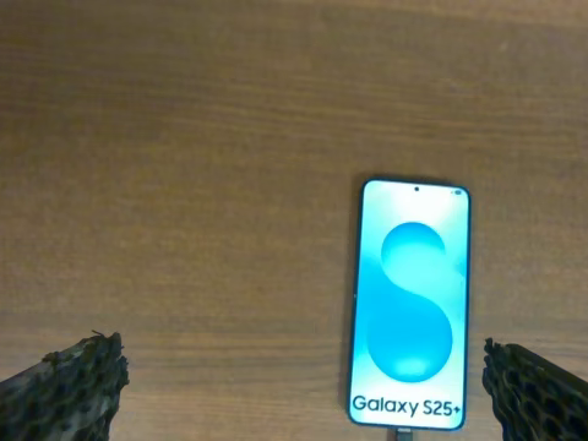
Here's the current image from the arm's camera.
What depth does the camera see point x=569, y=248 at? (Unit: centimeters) 27.3
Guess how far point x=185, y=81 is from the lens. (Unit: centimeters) 28.8
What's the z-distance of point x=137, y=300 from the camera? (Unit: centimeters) 26.4
